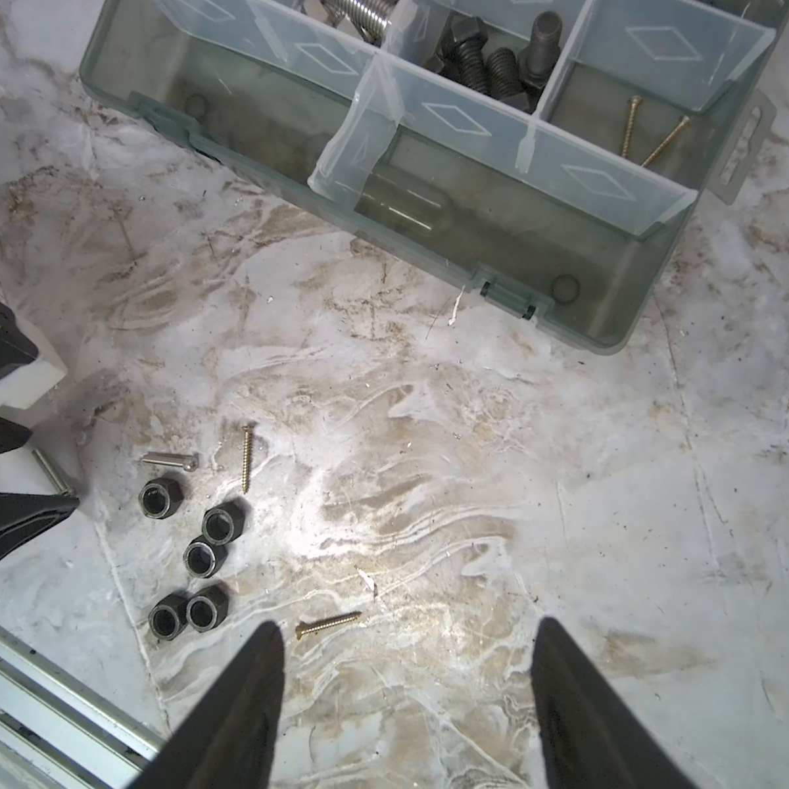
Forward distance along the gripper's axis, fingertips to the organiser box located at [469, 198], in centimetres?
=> 20
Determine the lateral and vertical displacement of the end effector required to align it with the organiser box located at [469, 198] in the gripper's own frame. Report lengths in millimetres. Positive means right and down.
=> [+37, -67]
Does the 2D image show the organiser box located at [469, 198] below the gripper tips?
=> no
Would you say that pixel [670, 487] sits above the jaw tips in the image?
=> yes
